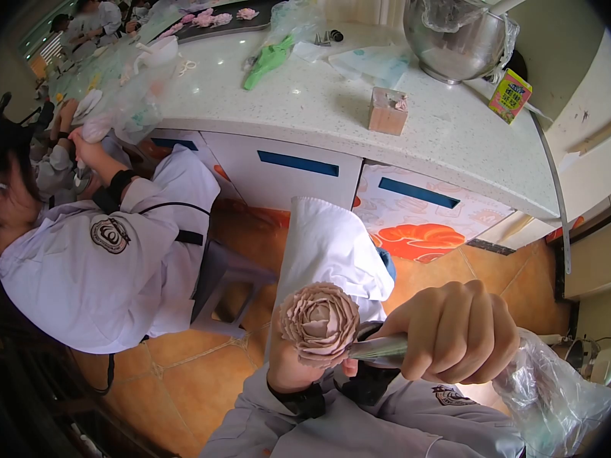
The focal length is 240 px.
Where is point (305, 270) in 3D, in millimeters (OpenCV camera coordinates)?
(0, 71, 397)

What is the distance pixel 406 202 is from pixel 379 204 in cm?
8.6

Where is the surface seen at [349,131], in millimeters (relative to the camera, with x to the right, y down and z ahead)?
(64, -143, 321)

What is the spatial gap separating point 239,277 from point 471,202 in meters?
0.750

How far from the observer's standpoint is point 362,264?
1.612ft

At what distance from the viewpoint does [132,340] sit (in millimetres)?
361

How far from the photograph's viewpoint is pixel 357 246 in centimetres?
46.0

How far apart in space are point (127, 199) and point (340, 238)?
1.315ft

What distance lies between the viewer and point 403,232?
780 millimetres

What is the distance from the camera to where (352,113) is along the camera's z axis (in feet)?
1.100

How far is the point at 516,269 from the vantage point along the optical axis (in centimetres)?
95.4

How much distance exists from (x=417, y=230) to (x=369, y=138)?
1.738 ft

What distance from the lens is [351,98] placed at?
34.8cm

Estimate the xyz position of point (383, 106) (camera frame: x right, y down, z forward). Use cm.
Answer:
(10.5, -16.4, 27.4)

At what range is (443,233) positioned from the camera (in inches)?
27.57

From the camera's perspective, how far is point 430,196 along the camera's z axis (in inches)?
21.00
